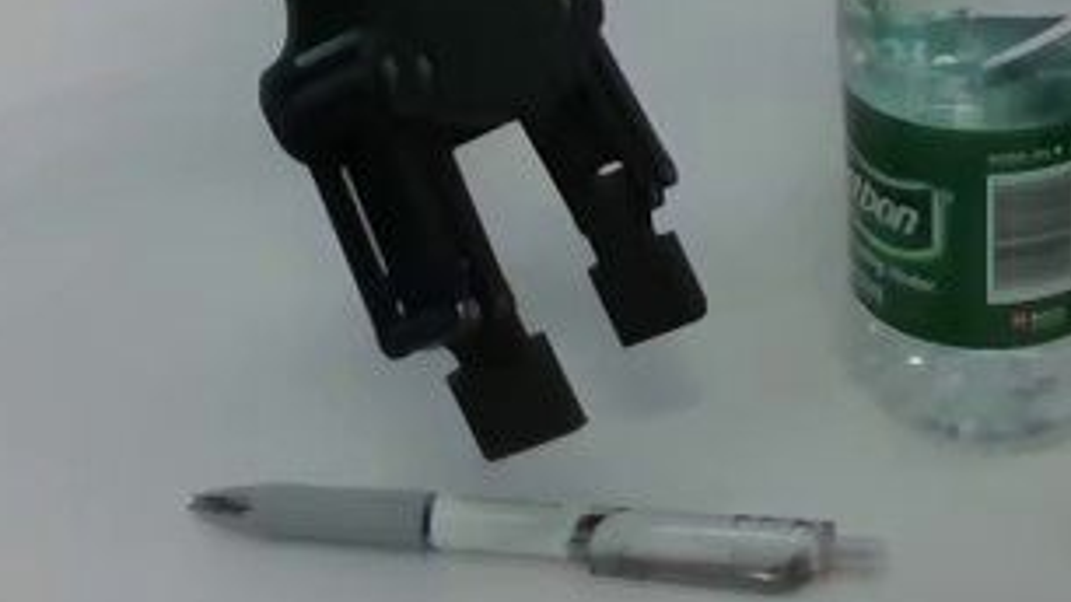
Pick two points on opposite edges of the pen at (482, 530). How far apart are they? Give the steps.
True size ≈ 15.0 cm
Endpoints: (190, 506), (881, 564)
Size in pixels = sqrt((881 - 190)^2 + (564 - 506)^2) = 693 px
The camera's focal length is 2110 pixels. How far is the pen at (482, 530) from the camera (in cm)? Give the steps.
Depth = focal length * true size / size in pixels = 2110 * 15.0 / 693 = 45.7 cm
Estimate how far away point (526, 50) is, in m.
0.39
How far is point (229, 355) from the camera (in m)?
0.51
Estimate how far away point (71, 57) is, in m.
0.65
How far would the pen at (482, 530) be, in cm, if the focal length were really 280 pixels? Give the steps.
Depth = focal length * true size / size in pixels = 280 * 15.0 / 693 = 6.1 cm
